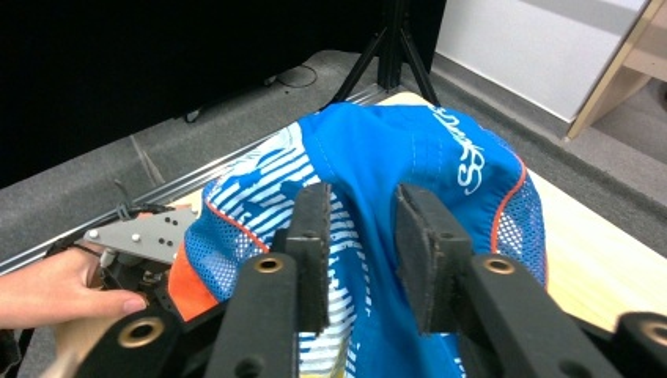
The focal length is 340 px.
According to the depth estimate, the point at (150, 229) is 29 centimeters from the camera.
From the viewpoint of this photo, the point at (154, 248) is 28 centimeters away.
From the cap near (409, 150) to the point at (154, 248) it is 24 centimeters.
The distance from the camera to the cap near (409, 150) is 14 centimeters.
